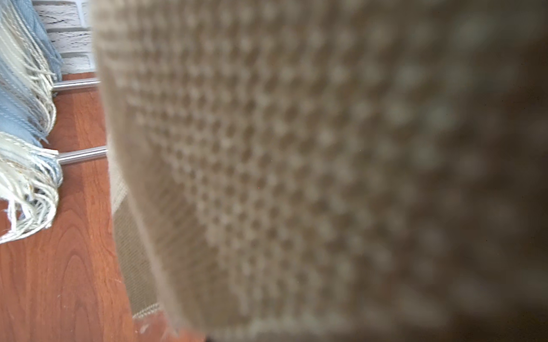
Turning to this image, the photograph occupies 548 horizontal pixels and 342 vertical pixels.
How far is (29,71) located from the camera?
15.11 inches

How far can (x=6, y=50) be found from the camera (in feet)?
1.117

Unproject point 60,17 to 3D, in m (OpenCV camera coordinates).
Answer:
(-0.382, -0.258, 0.465)

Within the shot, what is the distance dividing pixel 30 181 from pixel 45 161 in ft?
0.123

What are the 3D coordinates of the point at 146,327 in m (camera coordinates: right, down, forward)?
(-0.137, 0.155, 0.306)

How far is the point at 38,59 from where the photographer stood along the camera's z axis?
0.406 metres

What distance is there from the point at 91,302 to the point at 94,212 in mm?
109

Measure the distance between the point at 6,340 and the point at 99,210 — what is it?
14.7cm

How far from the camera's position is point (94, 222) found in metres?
0.355

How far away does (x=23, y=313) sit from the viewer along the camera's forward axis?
0.284 m

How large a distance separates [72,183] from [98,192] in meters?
0.038

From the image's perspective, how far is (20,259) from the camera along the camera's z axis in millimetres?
310

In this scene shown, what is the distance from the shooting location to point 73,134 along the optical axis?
1.391 ft

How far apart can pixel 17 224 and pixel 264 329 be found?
403 millimetres

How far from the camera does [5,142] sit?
30.3 centimetres

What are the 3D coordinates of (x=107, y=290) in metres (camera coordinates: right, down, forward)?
(-0.188, 0.125, 0.317)

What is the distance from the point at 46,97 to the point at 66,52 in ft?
0.503

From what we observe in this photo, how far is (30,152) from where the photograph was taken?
328 mm
